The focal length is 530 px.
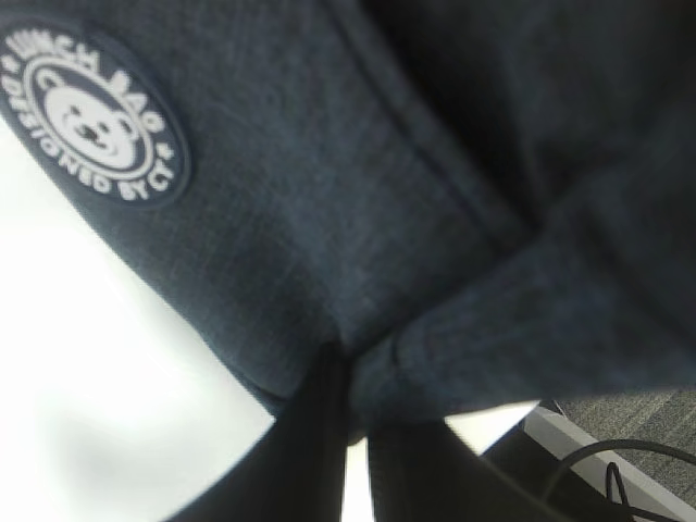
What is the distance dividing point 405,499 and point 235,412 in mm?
108

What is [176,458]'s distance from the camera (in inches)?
6.26

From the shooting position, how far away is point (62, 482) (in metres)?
0.152

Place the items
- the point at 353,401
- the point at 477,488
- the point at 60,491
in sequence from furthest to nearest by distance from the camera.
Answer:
the point at 60,491
the point at 353,401
the point at 477,488

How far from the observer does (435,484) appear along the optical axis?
6.9cm

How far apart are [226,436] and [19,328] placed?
0.068m

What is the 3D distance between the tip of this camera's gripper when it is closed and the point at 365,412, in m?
0.029

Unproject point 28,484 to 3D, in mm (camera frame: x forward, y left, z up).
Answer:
(150, 89, -67)

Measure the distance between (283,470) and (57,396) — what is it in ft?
0.369

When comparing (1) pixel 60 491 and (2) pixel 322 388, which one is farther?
(1) pixel 60 491

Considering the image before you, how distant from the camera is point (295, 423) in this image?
0.085 m

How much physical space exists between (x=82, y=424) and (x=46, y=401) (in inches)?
0.47

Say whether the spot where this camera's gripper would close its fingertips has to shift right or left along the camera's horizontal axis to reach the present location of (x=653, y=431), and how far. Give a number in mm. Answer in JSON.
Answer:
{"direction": "right", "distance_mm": 518}

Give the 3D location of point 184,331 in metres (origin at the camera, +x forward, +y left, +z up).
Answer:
(0.165, 0.050, -0.027)

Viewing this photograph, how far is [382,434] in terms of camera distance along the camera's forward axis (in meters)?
0.087

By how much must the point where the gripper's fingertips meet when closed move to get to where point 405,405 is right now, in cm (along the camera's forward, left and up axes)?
(-3.2, -0.7, 0.5)

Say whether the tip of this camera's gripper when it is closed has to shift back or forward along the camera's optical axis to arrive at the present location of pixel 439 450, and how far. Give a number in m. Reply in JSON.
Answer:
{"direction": "back", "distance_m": 0.043}

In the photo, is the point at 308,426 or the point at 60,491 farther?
the point at 60,491

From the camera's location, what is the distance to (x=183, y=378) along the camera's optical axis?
0.535 feet

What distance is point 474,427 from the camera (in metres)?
0.181

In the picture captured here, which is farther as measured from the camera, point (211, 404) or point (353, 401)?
point (211, 404)

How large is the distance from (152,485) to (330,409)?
0.315ft

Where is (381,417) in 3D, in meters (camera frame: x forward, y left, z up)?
(0.088, -0.005, -0.029)

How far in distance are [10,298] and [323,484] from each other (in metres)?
0.129

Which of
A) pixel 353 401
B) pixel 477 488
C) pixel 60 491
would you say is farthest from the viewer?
pixel 60 491

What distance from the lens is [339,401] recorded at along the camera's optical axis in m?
0.093

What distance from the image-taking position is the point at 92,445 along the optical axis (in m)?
0.155
